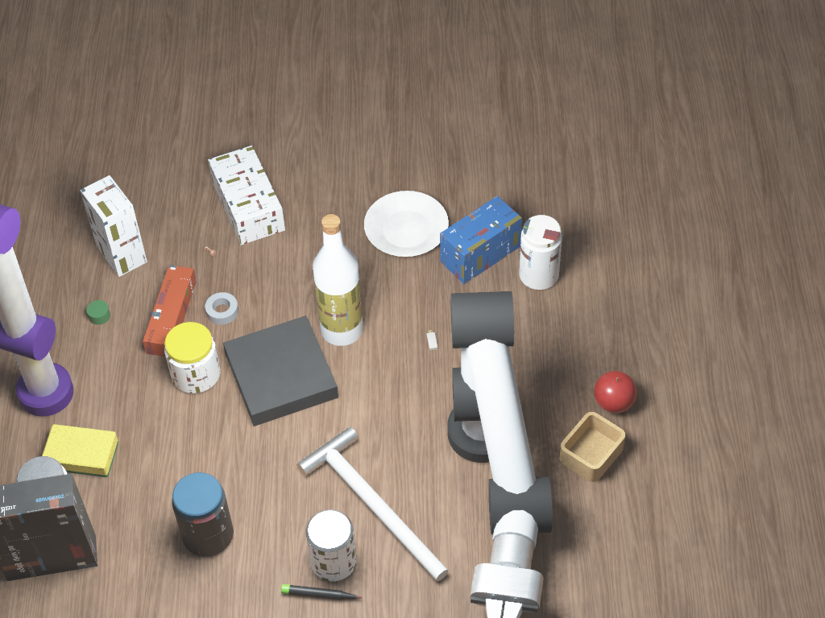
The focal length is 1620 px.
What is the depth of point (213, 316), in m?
2.878
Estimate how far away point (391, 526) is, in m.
2.621
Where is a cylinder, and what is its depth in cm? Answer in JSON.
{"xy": [98, 312], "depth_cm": 288.6}
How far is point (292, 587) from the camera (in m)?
2.569
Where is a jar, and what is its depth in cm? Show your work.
Location: (202, 514)
Opposite edges: (177, 520), (228, 508)
Size in pixels = sqrt((228 - 177)**2 + (520 - 508)**2) = 52 px
Physical size ~ 8.2 cm
Distance = focal length * physical size / size in pixels = 1620 * 8.2 / 52 = 255.5 cm
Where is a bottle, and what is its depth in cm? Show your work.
Location: (337, 287)
Opposite edges: (315, 282), (358, 277)
Size in pixels = sqrt((358 - 315)**2 + (282 - 277)**2) = 43 px
Physical size ~ 7.3 cm
Distance = focal length * physical size / size in pixels = 1620 * 7.3 / 43 = 275.0 cm
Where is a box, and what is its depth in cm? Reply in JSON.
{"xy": [114, 225], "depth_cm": 285.2}
